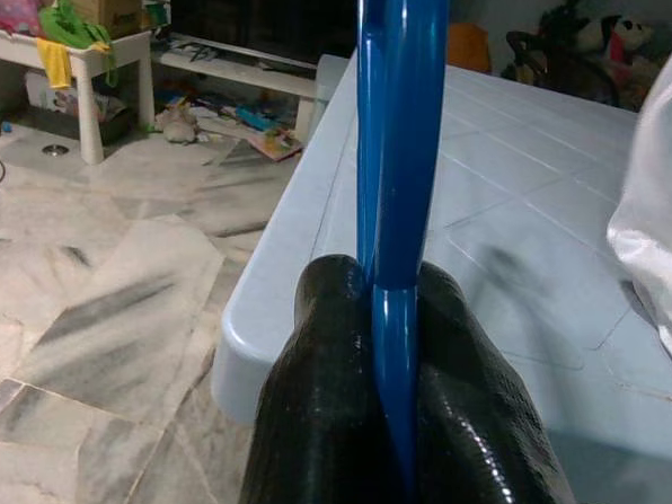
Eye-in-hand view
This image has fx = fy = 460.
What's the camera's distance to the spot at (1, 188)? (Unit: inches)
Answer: 58.7
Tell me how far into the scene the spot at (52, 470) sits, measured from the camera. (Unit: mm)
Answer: 836
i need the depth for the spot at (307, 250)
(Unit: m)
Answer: 0.239
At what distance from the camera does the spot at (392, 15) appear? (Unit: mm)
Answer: 59
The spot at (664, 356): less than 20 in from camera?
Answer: Yes
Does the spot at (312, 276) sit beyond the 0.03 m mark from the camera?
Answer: Yes
